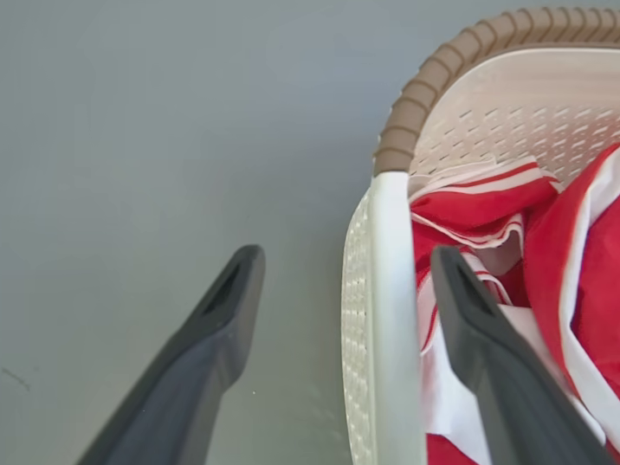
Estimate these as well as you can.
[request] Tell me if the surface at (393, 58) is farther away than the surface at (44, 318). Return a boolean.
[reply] True
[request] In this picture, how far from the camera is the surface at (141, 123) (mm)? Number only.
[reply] 261
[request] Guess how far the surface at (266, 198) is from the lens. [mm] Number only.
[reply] 262
